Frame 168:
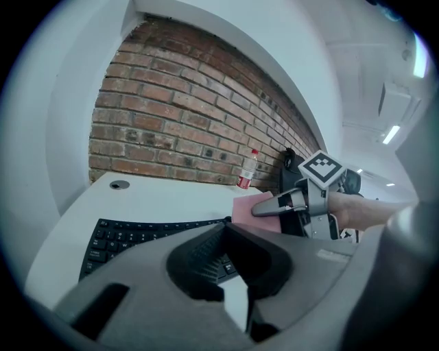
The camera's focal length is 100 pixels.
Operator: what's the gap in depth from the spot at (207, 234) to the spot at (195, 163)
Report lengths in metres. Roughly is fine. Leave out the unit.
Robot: 0.37
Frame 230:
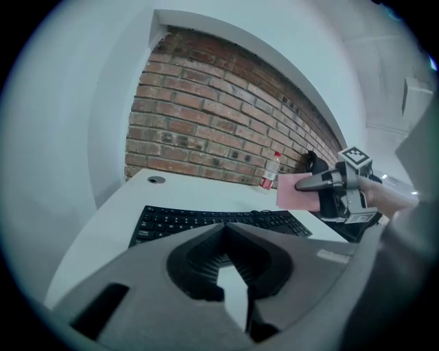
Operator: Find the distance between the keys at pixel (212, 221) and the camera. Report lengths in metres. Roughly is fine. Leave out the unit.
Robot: 0.21
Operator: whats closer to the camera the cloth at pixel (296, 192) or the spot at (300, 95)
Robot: cloth at pixel (296, 192)
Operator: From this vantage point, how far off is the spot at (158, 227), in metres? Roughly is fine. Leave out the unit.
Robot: 0.15
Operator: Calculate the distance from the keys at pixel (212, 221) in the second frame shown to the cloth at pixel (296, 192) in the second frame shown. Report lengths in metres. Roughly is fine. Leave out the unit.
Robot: 0.21
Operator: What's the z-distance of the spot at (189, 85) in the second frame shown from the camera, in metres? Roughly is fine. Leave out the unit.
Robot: 0.35
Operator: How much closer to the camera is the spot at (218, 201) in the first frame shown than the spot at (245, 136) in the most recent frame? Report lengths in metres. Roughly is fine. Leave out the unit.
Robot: 0.12
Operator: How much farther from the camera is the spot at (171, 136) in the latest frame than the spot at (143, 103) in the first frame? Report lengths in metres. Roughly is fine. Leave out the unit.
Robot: 0.13
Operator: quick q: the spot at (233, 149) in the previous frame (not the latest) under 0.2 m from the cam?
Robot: no
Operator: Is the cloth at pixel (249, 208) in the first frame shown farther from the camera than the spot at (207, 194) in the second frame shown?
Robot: no
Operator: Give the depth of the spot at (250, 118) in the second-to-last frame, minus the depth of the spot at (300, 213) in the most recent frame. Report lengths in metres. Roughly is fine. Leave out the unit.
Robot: 0.09
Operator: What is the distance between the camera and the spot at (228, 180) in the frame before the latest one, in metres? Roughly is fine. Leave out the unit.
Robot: 0.58
